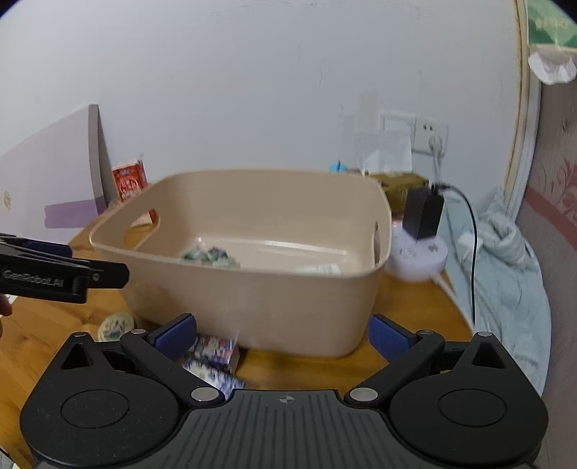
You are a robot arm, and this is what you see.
Operator: Which has more distance from the camera: the black charger at (421, 213) or the surface at (166, 374)?
Robot: black charger at (421, 213)
Operator: Is the patterned packet at (212, 361) located more distant from the camera compared to the surface at (182, 277)? Answer yes or no.
Robot: Yes
Operator: distance from the black charger at (421, 213) to the surface at (182, 277) in centimeters? Digits only.
Robot: 30.2
Operator: which one is more distant the surface at (264, 414) or the surface at (296, 172)
Robot: surface at (296, 172)
Operator: Give me the range from the camera to the surface at (356, 213). In centimeters, please. Digits only.
Robot: 33.8
Operator: depth from camera for the surface at (192, 65)
In centimeters, please. Digits only.
Robot: 51.2
